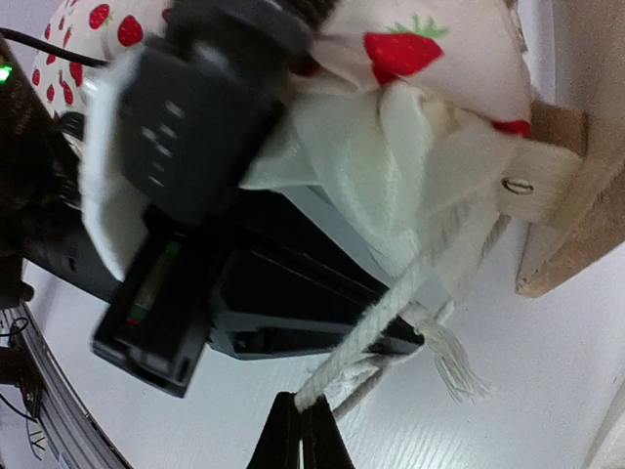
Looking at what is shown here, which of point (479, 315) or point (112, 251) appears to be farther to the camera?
point (479, 315)

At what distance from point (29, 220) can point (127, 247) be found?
7.1 centimetres

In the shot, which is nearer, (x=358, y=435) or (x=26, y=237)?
(x=26, y=237)

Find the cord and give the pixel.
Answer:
(363, 334)

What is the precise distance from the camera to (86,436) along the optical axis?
0.28 metres

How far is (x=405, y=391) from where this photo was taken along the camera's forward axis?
170 millimetres

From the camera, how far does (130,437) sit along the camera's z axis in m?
0.26

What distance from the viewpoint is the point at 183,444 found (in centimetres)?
22.8

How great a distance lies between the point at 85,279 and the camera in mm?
117

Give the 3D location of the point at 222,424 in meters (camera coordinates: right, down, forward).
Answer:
(-0.062, 0.140, 0.217)

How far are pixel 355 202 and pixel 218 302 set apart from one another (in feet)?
0.17

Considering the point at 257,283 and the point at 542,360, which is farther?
the point at 542,360

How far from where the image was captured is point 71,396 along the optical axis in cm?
32.0

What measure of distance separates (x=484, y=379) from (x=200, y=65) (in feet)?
0.61

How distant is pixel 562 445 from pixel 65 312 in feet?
1.75

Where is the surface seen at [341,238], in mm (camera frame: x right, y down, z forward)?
(23, 2, 211)

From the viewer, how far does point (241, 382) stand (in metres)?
0.22

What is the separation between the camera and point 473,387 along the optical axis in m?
0.15
